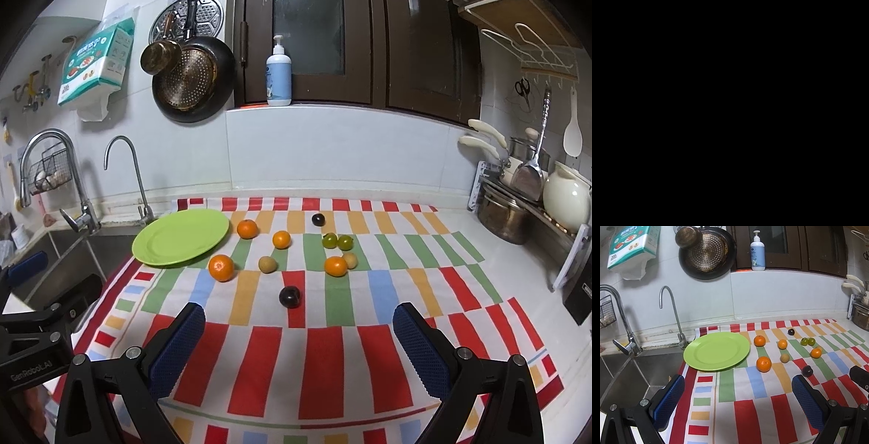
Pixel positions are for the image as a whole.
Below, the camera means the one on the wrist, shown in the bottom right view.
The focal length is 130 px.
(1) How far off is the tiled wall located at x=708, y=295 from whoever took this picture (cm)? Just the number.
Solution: 52.0
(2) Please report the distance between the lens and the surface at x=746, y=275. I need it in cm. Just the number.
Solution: 49.2
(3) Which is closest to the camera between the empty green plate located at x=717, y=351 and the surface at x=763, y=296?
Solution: empty green plate located at x=717, y=351
